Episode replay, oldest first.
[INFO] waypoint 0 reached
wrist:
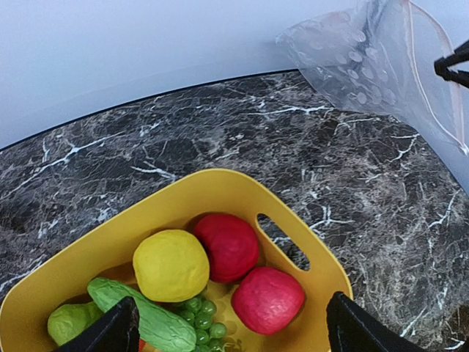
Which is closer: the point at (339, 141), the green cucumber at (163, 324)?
The green cucumber at (163, 324), I think.
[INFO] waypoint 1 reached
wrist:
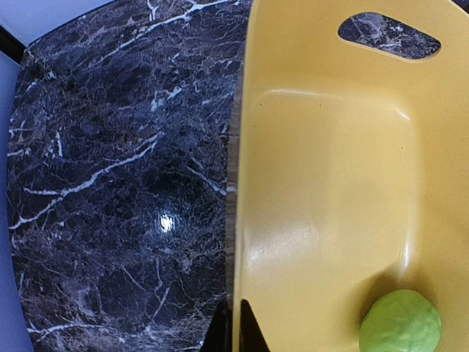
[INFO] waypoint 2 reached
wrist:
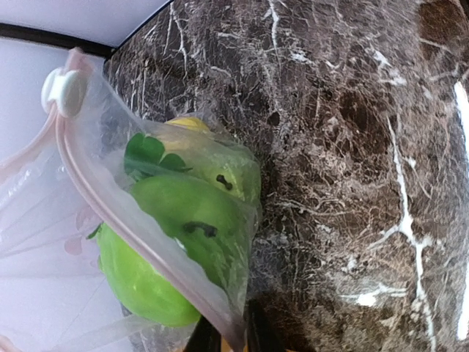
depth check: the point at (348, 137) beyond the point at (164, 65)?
no
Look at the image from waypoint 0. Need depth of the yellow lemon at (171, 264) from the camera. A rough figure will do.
Looks like 21 cm.
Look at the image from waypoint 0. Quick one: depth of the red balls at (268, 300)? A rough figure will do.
Close to 22 cm.
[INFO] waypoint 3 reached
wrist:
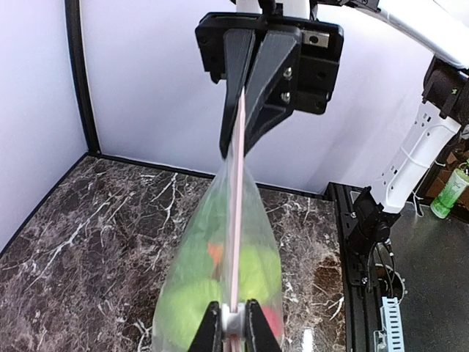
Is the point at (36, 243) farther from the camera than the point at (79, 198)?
no
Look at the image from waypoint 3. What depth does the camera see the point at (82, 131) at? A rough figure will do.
Looks like 67 cm.
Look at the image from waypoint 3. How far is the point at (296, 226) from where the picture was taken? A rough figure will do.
I'd say 53 cm.
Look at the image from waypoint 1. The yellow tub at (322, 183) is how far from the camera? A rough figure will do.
Somewhere near 18 cm.
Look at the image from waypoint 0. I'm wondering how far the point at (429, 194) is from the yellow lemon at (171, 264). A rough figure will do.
Best guess: 49 cm.
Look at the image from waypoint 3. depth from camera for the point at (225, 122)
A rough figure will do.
Somewhere near 13 cm.
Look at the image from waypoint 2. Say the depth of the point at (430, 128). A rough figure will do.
17 cm or so.
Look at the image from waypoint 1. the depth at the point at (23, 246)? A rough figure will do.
27 cm from the camera.
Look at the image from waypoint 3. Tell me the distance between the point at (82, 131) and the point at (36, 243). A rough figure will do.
Around 38 cm, point to point.
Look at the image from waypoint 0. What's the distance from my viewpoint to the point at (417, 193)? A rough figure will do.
The depth is 40 cm.
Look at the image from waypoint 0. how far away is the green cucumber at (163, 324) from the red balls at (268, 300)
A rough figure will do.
Around 10 cm, point to point.
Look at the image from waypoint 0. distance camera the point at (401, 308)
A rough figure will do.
That's 27 cm.
